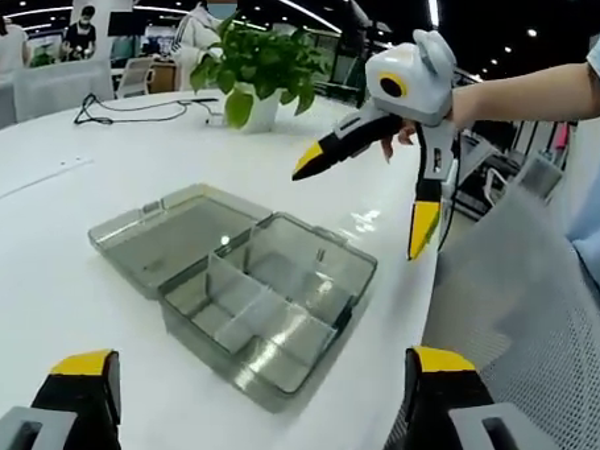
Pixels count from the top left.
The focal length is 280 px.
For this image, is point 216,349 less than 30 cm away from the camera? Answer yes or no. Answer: Yes
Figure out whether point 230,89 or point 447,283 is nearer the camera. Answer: Point 447,283
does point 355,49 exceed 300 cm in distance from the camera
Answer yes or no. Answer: No
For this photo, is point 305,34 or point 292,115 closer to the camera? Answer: Point 305,34
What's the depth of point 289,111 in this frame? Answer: ~106.5 cm
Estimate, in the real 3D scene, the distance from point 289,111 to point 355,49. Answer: ~126.3 cm
